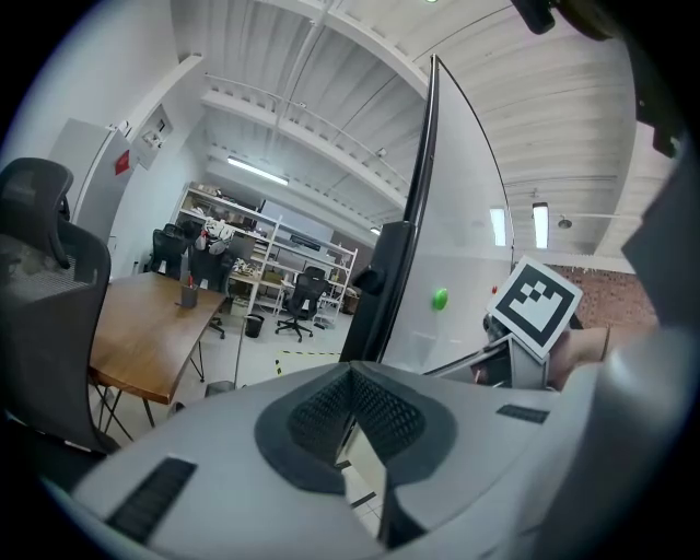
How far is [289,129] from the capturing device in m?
2.002

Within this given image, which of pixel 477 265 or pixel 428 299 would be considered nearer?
pixel 428 299

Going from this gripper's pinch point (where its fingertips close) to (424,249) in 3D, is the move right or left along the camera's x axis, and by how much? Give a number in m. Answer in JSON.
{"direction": "right", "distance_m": 0.094}

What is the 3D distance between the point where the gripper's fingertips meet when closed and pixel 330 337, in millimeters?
3868

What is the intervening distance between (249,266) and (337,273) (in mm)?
2767

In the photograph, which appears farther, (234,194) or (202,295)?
(234,194)

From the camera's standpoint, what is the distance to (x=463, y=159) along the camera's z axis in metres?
0.286

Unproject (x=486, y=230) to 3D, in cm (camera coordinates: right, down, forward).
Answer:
(41.8, -14.8, 41.7)

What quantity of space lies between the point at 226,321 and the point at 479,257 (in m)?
3.360

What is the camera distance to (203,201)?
3.171 meters

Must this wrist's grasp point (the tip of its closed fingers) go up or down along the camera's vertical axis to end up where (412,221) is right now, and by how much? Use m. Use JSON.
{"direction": "up", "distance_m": 0.125}

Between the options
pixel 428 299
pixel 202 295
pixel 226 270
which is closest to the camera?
pixel 428 299

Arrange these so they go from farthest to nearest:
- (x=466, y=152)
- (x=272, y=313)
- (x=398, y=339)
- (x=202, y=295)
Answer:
1. (x=272, y=313)
2. (x=202, y=295)
3. (x=466, y=152)
4. (x=398, y=339)

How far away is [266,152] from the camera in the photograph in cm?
295.2

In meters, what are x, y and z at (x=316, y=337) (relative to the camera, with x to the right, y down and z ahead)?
(-0.732, 1.278, 3.400)

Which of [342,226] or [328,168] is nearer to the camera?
[328,168]

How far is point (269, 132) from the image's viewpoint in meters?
2.335

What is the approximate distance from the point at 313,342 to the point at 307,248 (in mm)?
3326

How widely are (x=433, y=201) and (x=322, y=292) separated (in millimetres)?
3030

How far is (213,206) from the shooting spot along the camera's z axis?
3.474m

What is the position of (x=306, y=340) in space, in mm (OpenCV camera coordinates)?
(-857, 1226, 3058)

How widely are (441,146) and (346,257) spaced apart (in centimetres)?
524.7

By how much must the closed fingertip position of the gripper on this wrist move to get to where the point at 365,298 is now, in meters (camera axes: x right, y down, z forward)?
(0.009, -0.031, 0.070)

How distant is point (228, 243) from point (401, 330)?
2.133m

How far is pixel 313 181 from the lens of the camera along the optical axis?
12.730 feet

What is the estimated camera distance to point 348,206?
4.881 m

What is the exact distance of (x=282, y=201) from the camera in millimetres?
4369
